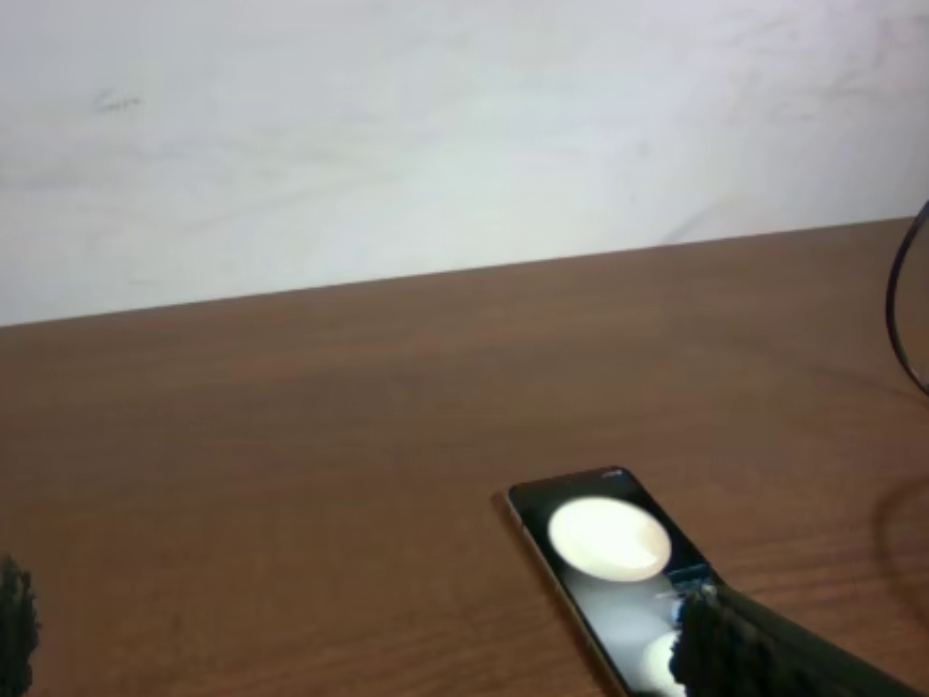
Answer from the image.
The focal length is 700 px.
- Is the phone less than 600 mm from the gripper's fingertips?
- yes
